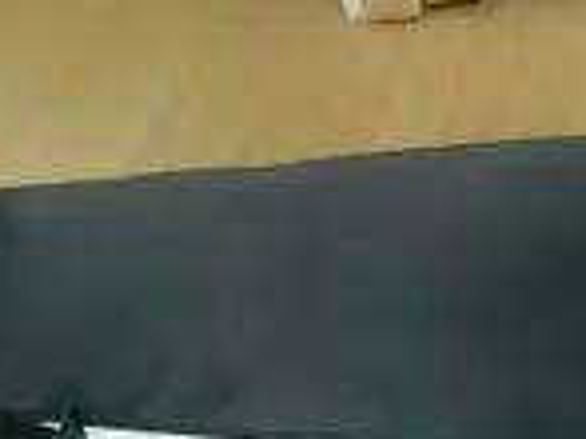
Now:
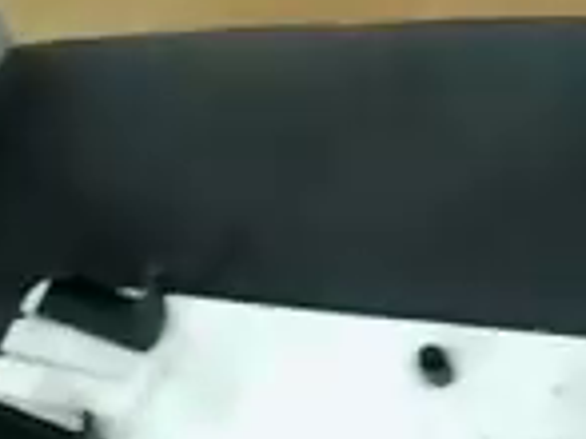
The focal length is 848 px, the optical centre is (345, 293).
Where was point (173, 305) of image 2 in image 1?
[92, 436]
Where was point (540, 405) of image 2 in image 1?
out of view
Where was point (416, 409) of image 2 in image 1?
out of view
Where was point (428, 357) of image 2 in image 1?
out of view
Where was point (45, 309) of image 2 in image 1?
out of view
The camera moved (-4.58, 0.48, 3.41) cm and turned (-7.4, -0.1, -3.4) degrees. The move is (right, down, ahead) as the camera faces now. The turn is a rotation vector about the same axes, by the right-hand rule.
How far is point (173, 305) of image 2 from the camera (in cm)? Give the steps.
Match in image 1: (92, 436)
Lens distortion: too large to triangulate
Estimated depth: about 33.6 cm
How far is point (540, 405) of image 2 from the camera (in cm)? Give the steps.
Match in image 1: out of view, so can't triangulate
Estimated depth: about 26.0 cm
